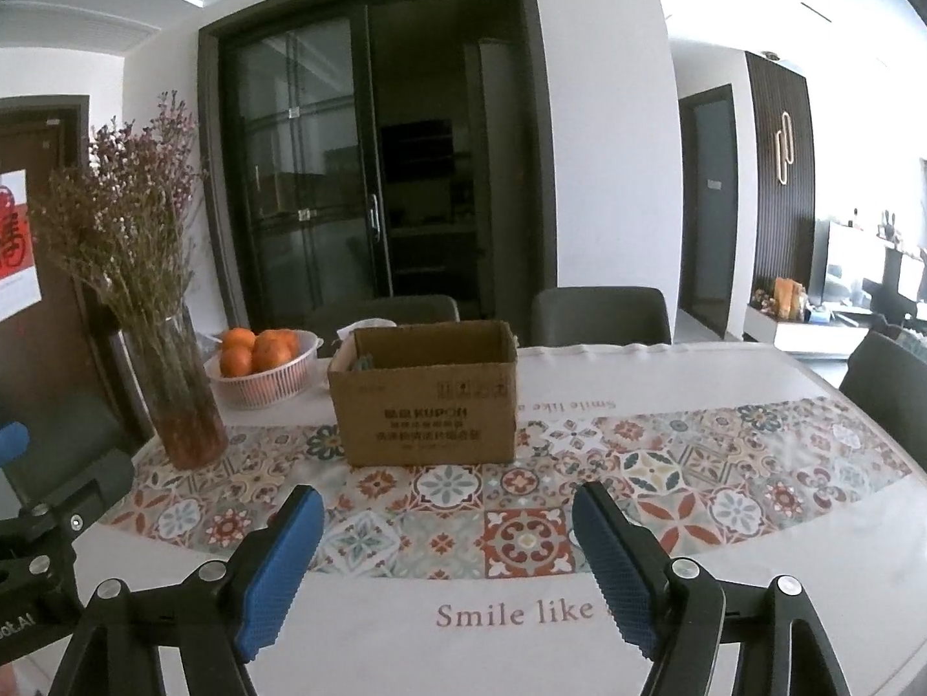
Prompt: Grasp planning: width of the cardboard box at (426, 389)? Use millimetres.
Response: It's about 230 mm across.

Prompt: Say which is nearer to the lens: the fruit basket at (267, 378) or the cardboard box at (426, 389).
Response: The cardboard box is in front.

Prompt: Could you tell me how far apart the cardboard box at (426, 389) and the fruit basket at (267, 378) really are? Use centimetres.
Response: About 37.8 cm apart.

